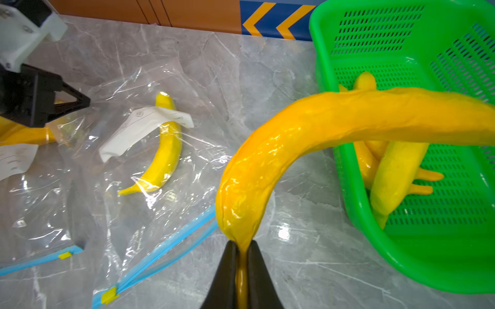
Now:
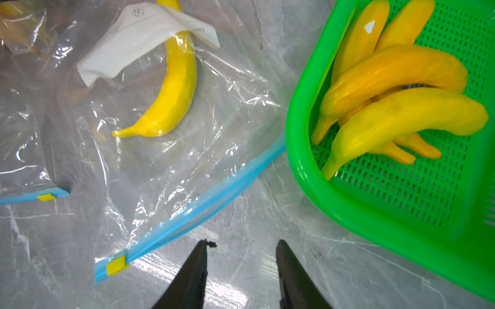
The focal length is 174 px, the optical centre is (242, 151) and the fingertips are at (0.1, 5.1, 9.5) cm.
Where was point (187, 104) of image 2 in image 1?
[173, 165]
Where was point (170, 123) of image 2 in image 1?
[159, 181]
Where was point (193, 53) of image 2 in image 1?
[173, 134]
